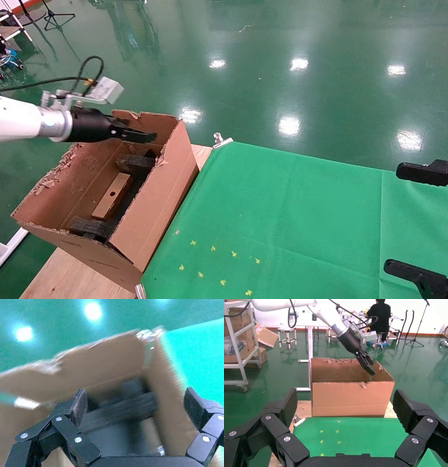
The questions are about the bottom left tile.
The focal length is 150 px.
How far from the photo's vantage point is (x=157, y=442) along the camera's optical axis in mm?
347

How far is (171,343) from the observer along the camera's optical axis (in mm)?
387

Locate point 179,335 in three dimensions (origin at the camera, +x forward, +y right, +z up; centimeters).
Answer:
(38.8, 17.8, 12.5)

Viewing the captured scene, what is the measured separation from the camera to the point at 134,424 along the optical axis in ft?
1.083

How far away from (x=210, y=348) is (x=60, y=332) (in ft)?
1.361

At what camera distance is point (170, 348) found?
0.385m

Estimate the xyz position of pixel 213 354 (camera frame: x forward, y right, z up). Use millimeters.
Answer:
(363, 257, 74)

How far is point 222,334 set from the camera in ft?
1.210

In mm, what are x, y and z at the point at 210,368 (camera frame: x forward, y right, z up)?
(359, 246, 37)

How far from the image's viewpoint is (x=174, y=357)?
379 mm

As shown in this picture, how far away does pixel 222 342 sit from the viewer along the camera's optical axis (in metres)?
0.365

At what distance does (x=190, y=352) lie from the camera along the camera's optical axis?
375mm

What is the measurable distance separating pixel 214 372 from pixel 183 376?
0.252 ft

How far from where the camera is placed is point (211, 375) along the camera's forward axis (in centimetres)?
35.5
